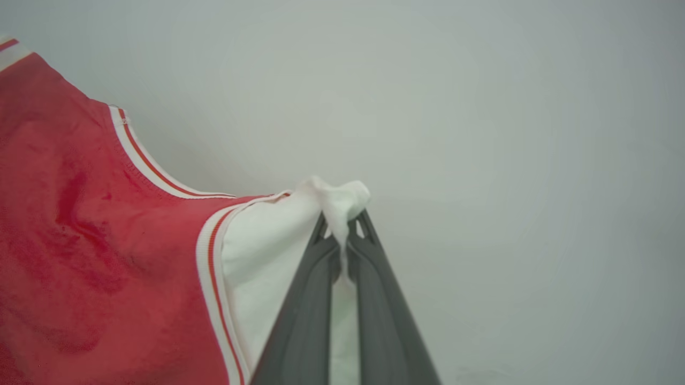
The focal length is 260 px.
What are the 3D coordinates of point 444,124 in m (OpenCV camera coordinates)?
(0.109, -0.068, 0.270)

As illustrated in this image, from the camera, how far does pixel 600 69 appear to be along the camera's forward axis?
8.93 inches

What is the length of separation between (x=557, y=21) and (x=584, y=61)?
0.045m

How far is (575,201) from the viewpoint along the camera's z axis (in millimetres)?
261

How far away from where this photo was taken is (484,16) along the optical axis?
0.241m

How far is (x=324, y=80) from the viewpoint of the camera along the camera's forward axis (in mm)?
281

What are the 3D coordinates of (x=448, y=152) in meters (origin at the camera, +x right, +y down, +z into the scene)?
(0.114, -0.039, 0.274)

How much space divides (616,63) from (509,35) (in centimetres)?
9.9

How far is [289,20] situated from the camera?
0.896 ft

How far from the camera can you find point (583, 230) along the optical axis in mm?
261

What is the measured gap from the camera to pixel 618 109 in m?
0.231

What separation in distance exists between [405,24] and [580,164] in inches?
8.84

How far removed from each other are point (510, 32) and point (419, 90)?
0.097 metres

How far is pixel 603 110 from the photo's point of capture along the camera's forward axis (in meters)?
0.234

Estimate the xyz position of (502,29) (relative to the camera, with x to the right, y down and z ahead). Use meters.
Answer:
(0.154, -0.152, 0.240)

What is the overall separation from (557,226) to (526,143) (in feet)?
0.315

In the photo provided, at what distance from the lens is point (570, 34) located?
227 mm
